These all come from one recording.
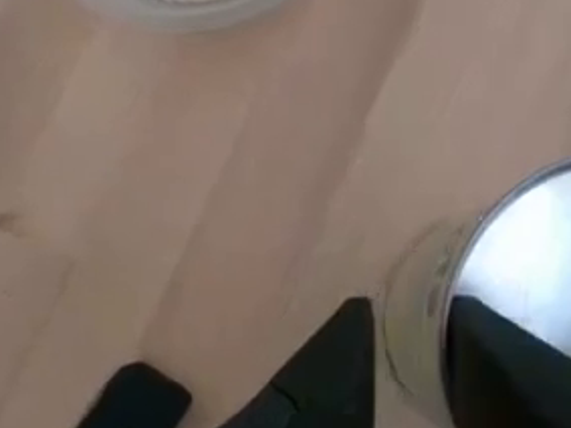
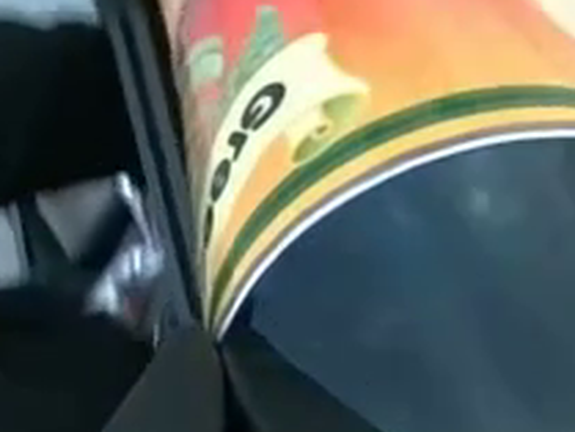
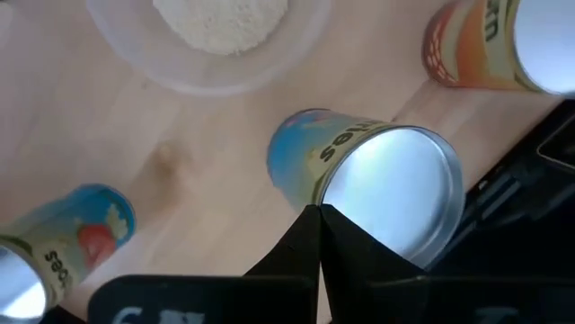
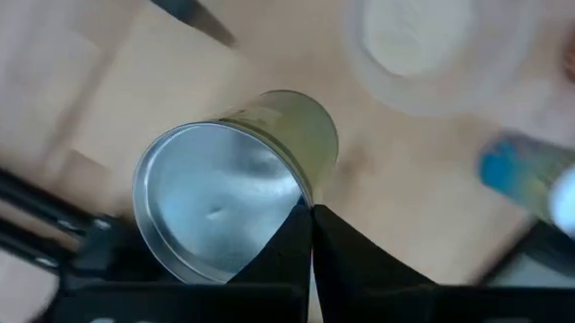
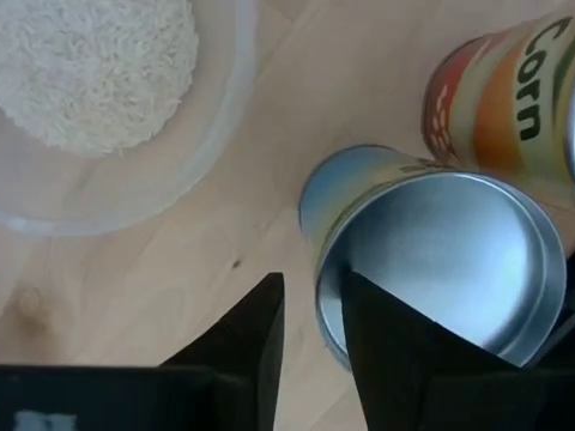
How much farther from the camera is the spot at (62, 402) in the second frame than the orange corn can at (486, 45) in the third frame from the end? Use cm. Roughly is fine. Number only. 50
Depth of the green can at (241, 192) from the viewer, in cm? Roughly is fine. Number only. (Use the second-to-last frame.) 13
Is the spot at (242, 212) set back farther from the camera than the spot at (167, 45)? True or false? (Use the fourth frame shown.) false
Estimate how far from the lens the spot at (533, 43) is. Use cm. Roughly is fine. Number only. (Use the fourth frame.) 32
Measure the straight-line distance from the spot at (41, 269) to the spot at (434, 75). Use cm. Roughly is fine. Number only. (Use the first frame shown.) 24
